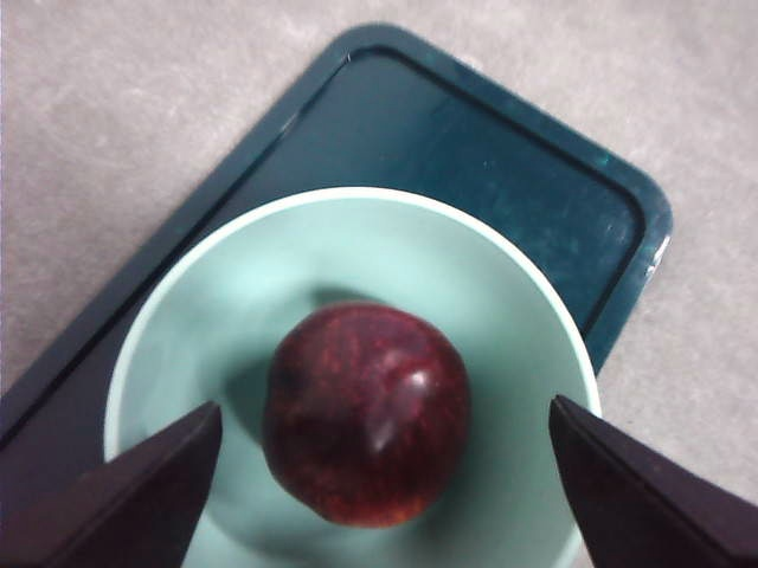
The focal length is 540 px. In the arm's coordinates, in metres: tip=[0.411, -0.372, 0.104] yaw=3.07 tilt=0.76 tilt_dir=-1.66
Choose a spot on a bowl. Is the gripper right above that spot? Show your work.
Bowl: at (312, 249)
Where the gripper would land: (391, 424)
Error right in the image ≈ -0.025 m
Error up in the image ≈ 0.057 m
Image right, in the arm's axes = (cos(yaw), sin(yaw)) = (cos(3.07), sin(3.07)) = (-0.997, 0.072)
Image up, in the arm's axes = (-sin(yaw), cos(yaw)) = (-0.072, -0.997)
Move = error right × image right + error up × image up = -0.025 × (-0.997, 0.072) + 0.057 × (-0.072, -0.997) = (0.021, -0.059) m
Goal = tip + move = (0.411, -0.372) + (0.021, -0.059) = (0.432, -0.431) m
Distance to move = √(0.021² + (-0.059)²) = 0.063 m
Lined up (within 0.02 m)? 0.063 ≥ 0.02, so no
